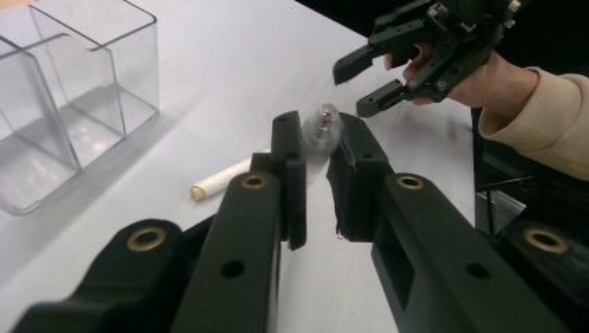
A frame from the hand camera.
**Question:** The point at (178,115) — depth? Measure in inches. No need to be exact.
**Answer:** 11 inches

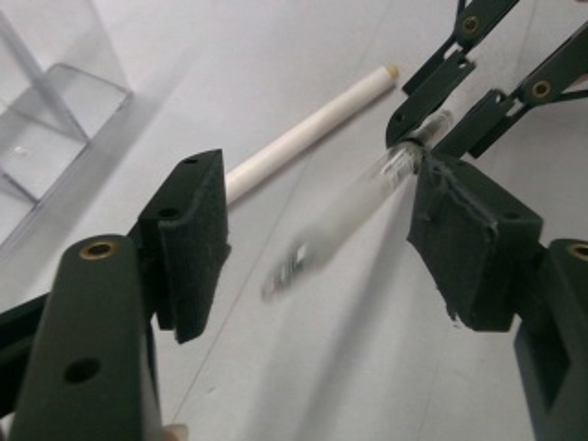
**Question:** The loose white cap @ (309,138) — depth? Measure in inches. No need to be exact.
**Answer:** 8 inches

